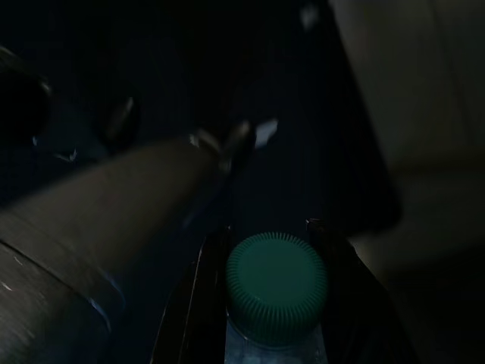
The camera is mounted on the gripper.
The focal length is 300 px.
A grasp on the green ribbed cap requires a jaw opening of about 2.5 centimeters.
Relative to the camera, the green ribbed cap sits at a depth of 7.5 centimeters.
